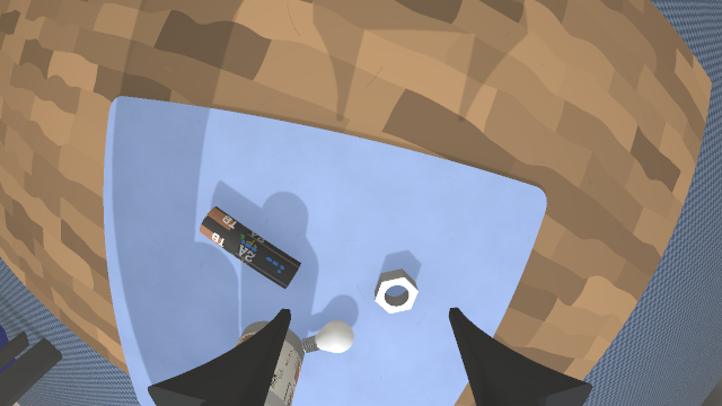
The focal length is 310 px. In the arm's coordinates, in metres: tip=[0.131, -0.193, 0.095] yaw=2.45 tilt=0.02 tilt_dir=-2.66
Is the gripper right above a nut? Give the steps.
Nut: at (401, 299)
Spot straight below the gripper: (368, 249)
Gap right in the picture ≈ 0.022 m
Gap up in the picture ≈ -0.036 m
Picture right, in the arm's axes = (cos(yaw), sin(yaw)) = (cos(2.45), sin(2.45)) = (-0.770, 0.638)
Picture up, in the arm's axes = (-sin(yaw), cos(yaw)) = (-0.638, -0.770)
Move = gap right × picture right + gap up × picture up = 0.022 × (-0.770, 0.638) + (-0.036) × (-0.638, -0.770) = (0.006, 0.042) m
Goal = tip + move = (0.131, -0.193) + (0.006, 0.042) = (0.137, -0.151) m
Distance to move = √(0.006² + 0.042²) = 0.042 m
Lined up (within 0.02 m)? 0.042 ≥ 0.02, so no
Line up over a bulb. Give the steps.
Bulb: at (331, 338)
Spot straight below the gripper: (368, 249)
Gap right in the picture ≈ -0.026 m
Gap up in the picture ≈ -0.058 m
Picture right, in the arm's axes = (cos(yaw), sin(yaw)) = (cos(2.45), sin(2.45)) = (-0.770, 0.638)
Picture up, in the arm's axes = (-sin(yaw), cos(yaw)) = (-0.638, -0.770)
Move = gap right × picture right + gap up × picture up = -0.026 × (-0.770, 0.638) + (-0.058) × (-0.638, -0.770) = (0.057, 0.028) m
Goal = tip + move = (0.131, -0.193) + (0.057, 0.028) = (0.188, -0.165) m
Distance to move = √(0.057² + 0.028²) = 0.064 m
Lined up before the move (within 0.02 m)? 0.064 ≥ 0.02, so no
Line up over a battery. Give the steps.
Battery: at (249, 247)
Spot straight below the gripper: (368, 249)
Gap right in the picture ≈ -0.074 m
Gap up in the picture ≈ 0.008 m
Picture right, in the arm's axes = (cos(yaw), sin(yaw)) = (cos(2.45), sin(2.45)) = (-0.770, 0.638)
Picture up, in the arm's axes = (-sin(yaw), cos(yaw)) = (-0.638, -0.770)
Move = gap right × picture right + gap up × picture up = -0.074 × (-0.770, 0.638) + 0.008 × (-0.638, -0.770) = (0.052, -0.053) m
Goal = tip + move = (0.131, -0.193) + (0.052, -0.053) = (0.183, -0.246) m
Distance to move = √(0.052² + (-0.053)²) = 0.074 m
Lined up before the move (within 0.02 m)? 0.074 ≥ 0.02, so no
